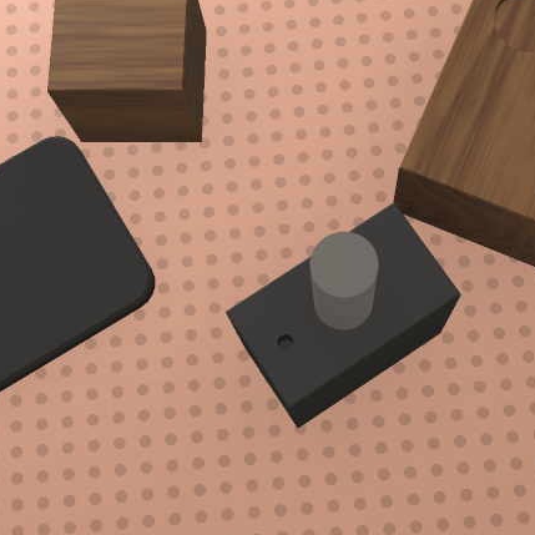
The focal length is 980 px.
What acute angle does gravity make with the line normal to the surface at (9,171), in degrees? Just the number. 1
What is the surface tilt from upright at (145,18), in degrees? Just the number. 90
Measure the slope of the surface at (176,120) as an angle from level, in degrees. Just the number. 90
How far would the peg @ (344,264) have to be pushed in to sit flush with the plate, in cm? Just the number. 4.4
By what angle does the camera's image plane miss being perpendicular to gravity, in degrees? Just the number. 15
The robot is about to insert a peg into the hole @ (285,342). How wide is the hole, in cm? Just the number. 0.5
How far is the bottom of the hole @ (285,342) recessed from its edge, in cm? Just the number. 0.9
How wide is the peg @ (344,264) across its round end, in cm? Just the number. 1.8
